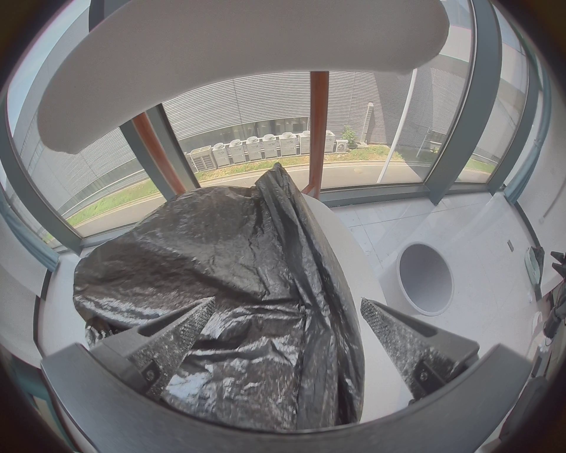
**Question:** From the camera, how far is the spot at (256, 267)? Use a full sentence.
**Answer:** Along the camera's viewing axis, the spot at (256, 267) is 0.159 metres out.

**Question:** From the camera, how far is the spot at (227, 337)? Use a full sentence.
**Answer:** Along the camera's viewing axis, the spot at (227, 337) is 0.113 metres out.

**Question:** From the camera, how far is the spot at (399, 182)? Use a full sentence.
**Answer:** Along the camera's viewing axis, the spot at (399, 182) is 0.823 metres out.

**Question:** From the camera, how far is the spot at (259, 272)? Use a full sentence.
**Answer:** Along the camera's viewing axis, the spot at (259, 272) is 0.156 metres out.

**Question:** From the camera, how far is the spot at (266, 284)? Use a full sentence.
**Answer:** Along the camera's viewing axis, the spot at (266, 284) is 0.149 metres out.

**Question:** From the camera, how far is the spot at (343, 179)? Use a full sentence.
**Answer:** Along the camera's viewing axis, the spot at (343, 179) is 0.769 metres out.

